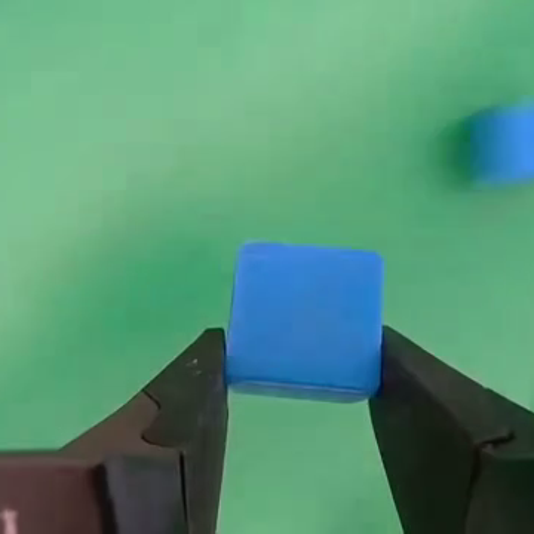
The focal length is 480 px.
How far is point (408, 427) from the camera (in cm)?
7.8
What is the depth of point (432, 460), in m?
0.071
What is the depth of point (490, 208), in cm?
21.1
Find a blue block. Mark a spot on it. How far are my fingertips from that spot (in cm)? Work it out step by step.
Where the fingertips would meet: at (293, 355), depth ~ 11.0 cm
Blue block: at (306, 327), depth ~ 9.3 cm
Forward = object depth - fingertip depth = 9.3 - 11.0 = -1.7 cm
Right of the fingertips ~ 0.1 cm
Down from the fingertips ~ -0.8 cm
Total distance = sqrt(forward**2 + right**2 + down**2) = sqrt((-1.7)**2 + 0.1**2 + (-0.8)**2) = 1.9 cm
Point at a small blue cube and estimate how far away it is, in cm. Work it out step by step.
Pixel: (522, 134)
Edge pixels: (521, 104), (527, 181)
Apparent size = sqrt((527 - 521)**2 + (181 - 104)**2) = 77 px
True size ~ 3.0 cm
Distance from the camera = focal length * true size / apparent size = 480 * 3.0 / 77 = 18.7 cm
